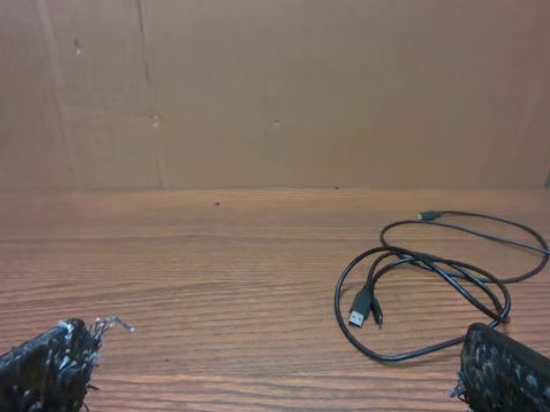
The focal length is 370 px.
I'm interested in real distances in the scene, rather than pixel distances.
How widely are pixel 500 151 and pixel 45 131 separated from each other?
750mm

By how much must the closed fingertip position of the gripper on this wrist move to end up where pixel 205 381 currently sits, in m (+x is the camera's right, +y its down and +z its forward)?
(-0.057, 0.106, 0.203)

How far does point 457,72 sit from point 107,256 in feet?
1.842

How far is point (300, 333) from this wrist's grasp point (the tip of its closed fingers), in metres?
0.263

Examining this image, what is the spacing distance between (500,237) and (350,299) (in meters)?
0.251

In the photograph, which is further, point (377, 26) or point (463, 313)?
point (377, 26)

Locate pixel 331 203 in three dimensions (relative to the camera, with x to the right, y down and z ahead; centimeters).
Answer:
(9.0, -0.4, 58.7)

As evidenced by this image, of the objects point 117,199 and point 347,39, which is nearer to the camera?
point 347,39

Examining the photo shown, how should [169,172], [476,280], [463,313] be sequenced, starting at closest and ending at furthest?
1. [463,313]
2. [476,280]
3. [169,172]

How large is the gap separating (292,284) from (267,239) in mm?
99

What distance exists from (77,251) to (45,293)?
81 millimetres

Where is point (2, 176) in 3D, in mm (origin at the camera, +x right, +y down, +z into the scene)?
(-464, -50, 637)

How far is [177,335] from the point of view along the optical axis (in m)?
0.342

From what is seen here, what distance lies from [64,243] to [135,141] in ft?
0.663

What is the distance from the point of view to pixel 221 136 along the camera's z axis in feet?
1.987

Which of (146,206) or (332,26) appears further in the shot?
(146,206)

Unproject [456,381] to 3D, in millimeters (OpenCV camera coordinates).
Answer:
(146, 142, 294)

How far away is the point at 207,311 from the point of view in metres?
0.370

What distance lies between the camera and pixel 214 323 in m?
0.357

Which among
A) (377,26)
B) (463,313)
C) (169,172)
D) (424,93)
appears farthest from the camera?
(169,172)

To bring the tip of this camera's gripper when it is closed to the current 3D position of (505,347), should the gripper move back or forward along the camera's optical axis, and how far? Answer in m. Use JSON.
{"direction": "back", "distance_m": 0.019}

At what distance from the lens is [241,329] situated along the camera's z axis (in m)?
0.348

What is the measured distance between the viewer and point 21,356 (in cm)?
7.2

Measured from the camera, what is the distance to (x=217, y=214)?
1.829 feet

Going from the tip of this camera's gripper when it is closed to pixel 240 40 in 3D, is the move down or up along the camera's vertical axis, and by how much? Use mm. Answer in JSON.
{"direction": "up", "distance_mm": 276}

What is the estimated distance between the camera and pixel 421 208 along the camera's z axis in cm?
56.9

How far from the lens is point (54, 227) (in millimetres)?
525
